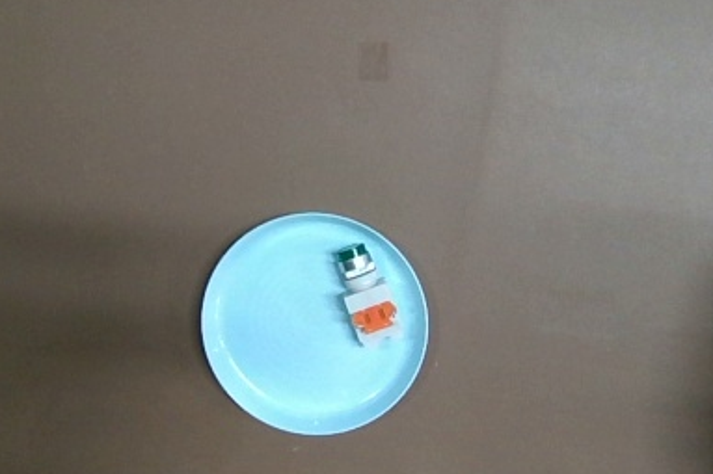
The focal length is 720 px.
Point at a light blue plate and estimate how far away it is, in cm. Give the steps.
Location: (285, 355)
Edge pixels: (235, 244), (393, 402)
Apparent size = sqrt((393 - 235)^2 + (402 - 244)^2) = 223 px
Actual size ≈ 18.2 cm
Depth = focal length * actual size / apparent size = 720 * 18.2 / 223 = 58.8 cm
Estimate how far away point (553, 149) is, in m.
0.567
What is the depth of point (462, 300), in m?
0.586
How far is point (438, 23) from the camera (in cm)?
56.2
